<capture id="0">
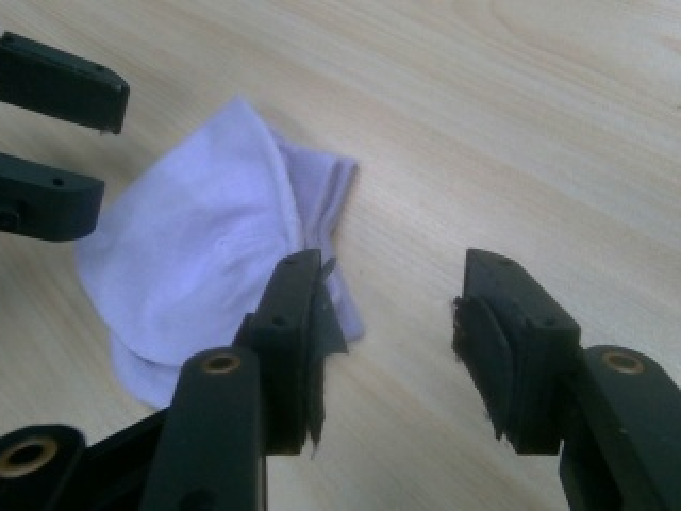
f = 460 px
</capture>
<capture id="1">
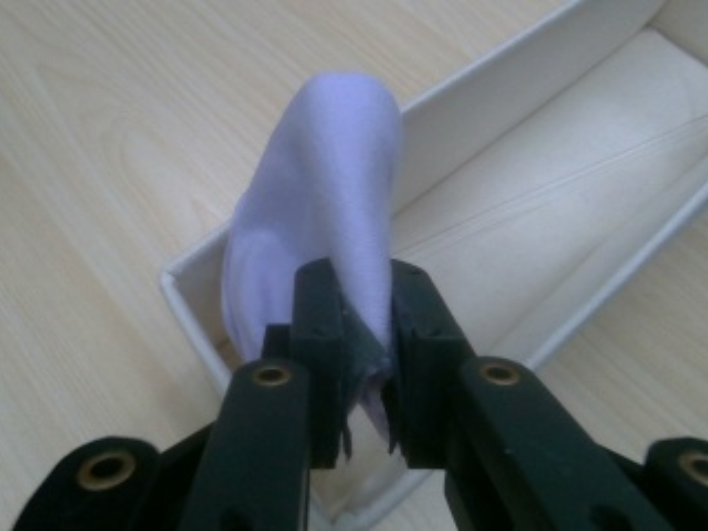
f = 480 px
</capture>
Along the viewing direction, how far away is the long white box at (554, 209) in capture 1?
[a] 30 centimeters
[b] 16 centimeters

a

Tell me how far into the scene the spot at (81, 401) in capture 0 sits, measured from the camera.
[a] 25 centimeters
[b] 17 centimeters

b

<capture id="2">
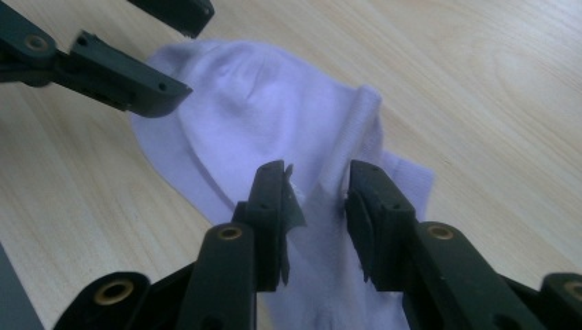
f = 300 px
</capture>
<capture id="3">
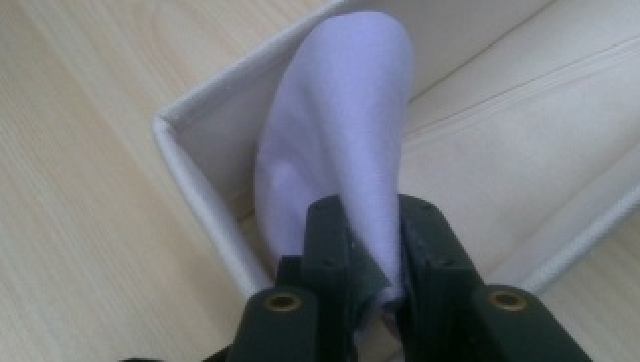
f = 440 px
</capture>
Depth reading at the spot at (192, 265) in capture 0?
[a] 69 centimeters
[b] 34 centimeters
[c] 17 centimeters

c

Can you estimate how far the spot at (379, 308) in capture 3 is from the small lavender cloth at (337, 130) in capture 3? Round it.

4 centimeters

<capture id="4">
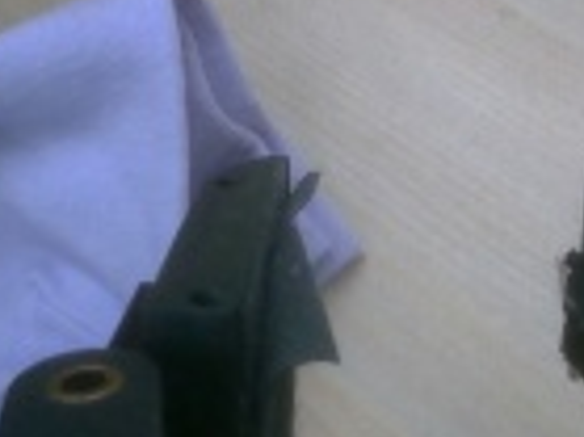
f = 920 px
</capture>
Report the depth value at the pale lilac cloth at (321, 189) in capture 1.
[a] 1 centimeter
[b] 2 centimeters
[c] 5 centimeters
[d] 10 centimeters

d

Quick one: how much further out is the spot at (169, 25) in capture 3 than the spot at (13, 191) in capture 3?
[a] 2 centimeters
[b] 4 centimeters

b

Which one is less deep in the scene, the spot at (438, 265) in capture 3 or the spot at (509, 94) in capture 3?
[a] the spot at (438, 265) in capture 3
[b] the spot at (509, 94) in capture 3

a

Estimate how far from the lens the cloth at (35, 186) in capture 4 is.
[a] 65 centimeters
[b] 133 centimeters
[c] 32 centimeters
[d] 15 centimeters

d

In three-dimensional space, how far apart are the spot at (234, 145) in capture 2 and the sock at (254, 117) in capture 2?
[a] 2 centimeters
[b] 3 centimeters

a

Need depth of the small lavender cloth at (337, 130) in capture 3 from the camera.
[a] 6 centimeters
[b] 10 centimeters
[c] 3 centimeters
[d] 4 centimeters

b

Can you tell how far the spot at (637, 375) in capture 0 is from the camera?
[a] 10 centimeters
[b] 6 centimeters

b

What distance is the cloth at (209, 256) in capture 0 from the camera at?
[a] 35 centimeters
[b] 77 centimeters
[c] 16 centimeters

c

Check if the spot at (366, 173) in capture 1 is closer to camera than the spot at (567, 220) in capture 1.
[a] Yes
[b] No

a

